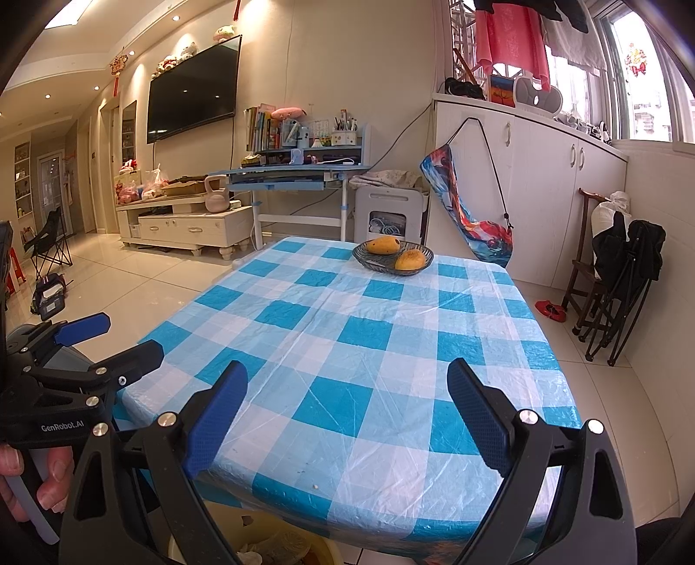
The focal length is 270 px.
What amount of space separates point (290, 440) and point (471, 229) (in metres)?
1.269

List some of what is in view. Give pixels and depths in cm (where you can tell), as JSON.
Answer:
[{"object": "dark bowl", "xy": [392, 259]}, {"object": "blue desk", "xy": [296, 174], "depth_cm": 117.6}, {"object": "blue-and-white checked tablecloth", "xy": [369, 330], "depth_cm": 31.6}]

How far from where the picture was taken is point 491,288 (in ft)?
1.372

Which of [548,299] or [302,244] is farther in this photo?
[548,299]

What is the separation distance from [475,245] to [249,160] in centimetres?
138.0

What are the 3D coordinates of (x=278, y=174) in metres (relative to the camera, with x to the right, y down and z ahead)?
(-0.340, -0.581, 1.204)

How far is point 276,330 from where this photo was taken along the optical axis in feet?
1.012

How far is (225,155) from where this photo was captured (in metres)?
1.706

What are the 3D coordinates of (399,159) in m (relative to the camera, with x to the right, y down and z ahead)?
(0.307, -0.779, 1.420)

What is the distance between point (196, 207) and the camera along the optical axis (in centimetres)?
160.5

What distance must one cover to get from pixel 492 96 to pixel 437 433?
1.861m

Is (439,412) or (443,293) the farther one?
(443,293)

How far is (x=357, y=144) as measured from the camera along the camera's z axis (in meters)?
1.376

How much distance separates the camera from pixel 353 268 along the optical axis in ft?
1.560

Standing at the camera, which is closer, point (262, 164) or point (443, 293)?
point (443, 293)

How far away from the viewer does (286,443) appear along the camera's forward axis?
17.6 cm

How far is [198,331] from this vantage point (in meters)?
0.290

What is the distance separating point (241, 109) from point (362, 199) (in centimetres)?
121.5
